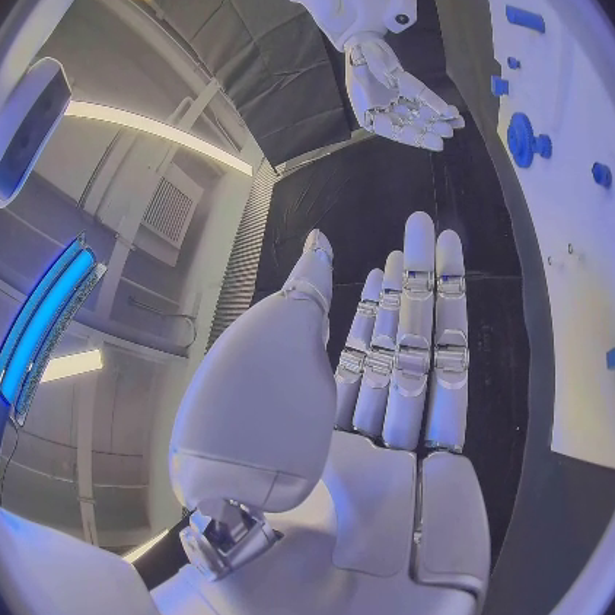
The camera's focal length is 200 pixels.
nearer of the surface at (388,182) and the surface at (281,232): the surface at (388,182)
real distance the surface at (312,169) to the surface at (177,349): 1.9 m
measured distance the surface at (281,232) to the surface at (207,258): 1.2 m
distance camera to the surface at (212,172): 2.2 m
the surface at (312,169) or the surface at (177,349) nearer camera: the surface at (312,169)
